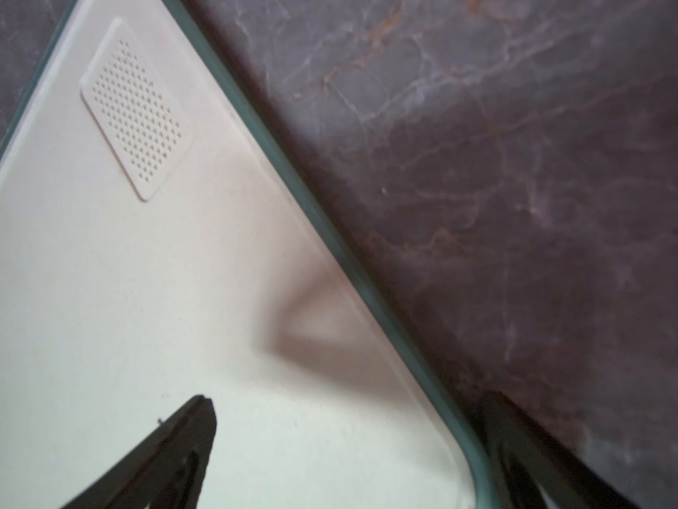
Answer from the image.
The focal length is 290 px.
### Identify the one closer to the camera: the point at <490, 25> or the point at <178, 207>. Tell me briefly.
Closer: the point at <490, 25>

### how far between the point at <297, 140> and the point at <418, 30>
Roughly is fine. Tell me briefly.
About 2 in apart.

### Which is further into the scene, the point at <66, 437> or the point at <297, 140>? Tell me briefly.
The point at <66, 437>, by depth.

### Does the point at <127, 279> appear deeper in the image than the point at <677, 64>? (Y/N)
Y

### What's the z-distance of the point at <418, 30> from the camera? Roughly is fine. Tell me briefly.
Looks like 4 in.

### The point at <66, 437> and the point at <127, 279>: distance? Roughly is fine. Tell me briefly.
I get 4 in.

